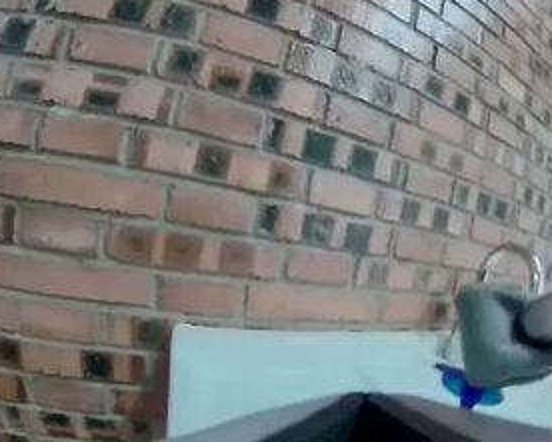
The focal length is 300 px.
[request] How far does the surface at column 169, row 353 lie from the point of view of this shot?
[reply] ~420 millimeters
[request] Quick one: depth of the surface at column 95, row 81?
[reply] ~367 millimeters
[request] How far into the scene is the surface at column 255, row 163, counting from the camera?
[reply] ~427 millimeters
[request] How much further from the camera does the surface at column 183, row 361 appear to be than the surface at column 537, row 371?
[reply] ~279 millimeters
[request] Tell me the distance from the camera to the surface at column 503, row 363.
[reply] ~105 millimeters
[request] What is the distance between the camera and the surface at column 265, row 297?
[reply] ~447 millimeters
